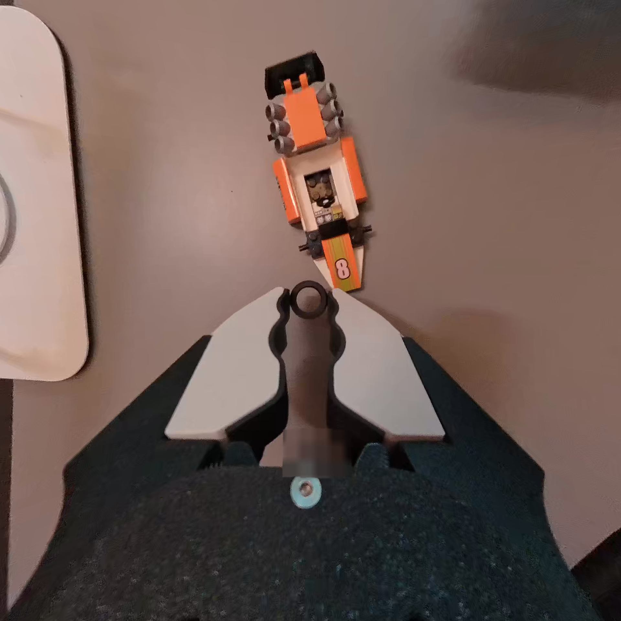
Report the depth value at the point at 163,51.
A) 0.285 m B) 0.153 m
B
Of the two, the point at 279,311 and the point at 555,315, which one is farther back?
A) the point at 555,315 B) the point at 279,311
A
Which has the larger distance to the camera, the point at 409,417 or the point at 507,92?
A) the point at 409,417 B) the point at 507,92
B
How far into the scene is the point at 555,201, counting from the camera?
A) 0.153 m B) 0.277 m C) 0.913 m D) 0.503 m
A
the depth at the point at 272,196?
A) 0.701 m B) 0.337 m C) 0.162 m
C
